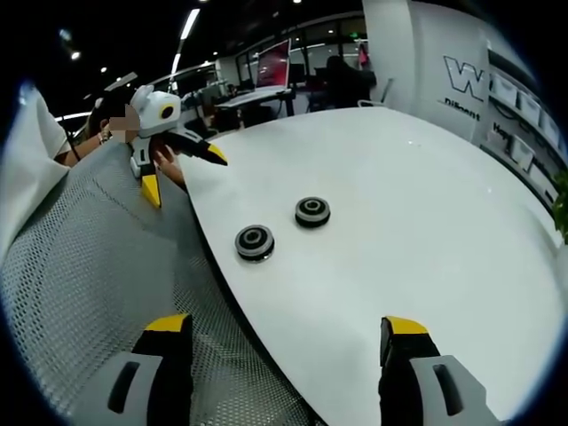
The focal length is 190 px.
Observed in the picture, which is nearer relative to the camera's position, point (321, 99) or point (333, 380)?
point (333, 380)

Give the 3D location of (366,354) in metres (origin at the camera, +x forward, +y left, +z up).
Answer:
(0.119, -0.067, -0.107)

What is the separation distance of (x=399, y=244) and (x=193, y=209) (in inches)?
12.77

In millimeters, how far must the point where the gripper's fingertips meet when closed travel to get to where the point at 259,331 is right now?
46

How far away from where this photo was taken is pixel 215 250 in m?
0.216

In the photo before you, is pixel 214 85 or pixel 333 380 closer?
pixel 333 380

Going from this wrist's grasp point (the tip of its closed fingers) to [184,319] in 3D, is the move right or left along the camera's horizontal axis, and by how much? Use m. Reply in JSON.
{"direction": "left", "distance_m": 0.064}

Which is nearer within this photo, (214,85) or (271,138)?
(271,138)

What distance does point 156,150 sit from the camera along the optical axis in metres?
0.265

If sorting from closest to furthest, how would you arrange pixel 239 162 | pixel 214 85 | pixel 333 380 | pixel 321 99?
1. pixel 333 380
2. pixel 239 162
3. pixel 321 99
4. pixel 214 85

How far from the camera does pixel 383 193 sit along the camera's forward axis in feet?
0.865

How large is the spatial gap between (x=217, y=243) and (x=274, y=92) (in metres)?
0.654

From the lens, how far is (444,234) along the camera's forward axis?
0.638 feet

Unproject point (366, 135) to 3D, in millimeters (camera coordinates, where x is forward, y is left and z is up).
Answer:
(468, -235, 265)

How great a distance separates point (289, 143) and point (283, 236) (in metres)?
0.306

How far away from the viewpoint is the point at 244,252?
0.190m

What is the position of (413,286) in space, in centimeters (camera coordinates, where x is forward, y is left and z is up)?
(15.5, -13.1, -6.2)

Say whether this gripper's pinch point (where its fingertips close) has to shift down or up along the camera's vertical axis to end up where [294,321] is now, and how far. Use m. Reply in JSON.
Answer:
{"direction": "down", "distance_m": 0.023}

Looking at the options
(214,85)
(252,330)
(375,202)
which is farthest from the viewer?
(214,85)

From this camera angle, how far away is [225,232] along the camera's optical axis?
23.5 cm

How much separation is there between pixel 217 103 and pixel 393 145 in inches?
30.87

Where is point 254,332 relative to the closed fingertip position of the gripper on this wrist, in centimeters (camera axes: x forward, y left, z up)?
(2.2, 3.3, -3.4)

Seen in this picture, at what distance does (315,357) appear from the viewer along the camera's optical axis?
4.94 inches

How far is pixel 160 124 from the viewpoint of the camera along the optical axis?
0.684 feet

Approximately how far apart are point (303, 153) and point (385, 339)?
0.375 meters

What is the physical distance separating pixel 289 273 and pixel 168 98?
0.303 meters

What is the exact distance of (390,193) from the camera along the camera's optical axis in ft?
0.863
